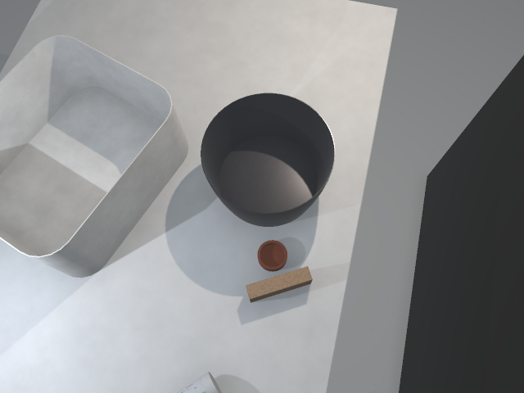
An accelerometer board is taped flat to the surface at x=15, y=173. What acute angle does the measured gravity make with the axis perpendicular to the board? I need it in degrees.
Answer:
0
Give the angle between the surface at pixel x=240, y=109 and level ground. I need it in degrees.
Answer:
85
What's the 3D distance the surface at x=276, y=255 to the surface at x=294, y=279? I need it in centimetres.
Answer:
7.0
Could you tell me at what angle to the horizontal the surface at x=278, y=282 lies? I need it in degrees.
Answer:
0
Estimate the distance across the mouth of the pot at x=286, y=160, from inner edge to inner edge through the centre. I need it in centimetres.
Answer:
22.7
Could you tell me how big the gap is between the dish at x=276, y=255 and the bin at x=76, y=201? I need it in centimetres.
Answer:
22.7
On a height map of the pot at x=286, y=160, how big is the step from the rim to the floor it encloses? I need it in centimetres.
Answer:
12.3
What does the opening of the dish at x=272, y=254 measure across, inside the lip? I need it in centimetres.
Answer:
4.6
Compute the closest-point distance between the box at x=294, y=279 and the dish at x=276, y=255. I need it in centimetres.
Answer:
1.6
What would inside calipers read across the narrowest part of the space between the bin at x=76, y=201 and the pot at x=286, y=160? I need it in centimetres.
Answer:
5.9
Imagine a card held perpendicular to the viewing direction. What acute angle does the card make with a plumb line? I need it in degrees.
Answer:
69
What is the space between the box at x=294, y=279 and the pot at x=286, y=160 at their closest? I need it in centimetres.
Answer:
8.7
